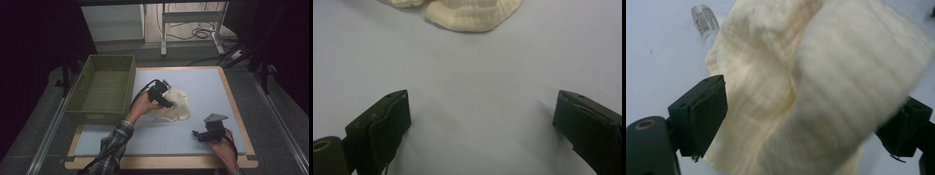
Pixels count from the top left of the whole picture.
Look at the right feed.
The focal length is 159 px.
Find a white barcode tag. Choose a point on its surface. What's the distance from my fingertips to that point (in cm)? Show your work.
Where the fingertips would meet: at (794, 90), depth ≈ 11.2 cm
White barcode tag: at (704, 19), depth ≈ 17.6 cm
Forward = object depth - fingertip depth = 17.6 - 11.2 = 6.4 cm
Right of the fingertips ≈ -9.5 cm
Down from the fingertips ≈ -7.8 cm
Total distance = sqrt(forward^2 + right^2 + down^2) = sqrt(6.4^2 + (-9.5)^2 + (-7.8)^2) = 13.9 cm
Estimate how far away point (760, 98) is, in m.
0.149
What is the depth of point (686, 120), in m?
0.068
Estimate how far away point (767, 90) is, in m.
0.149
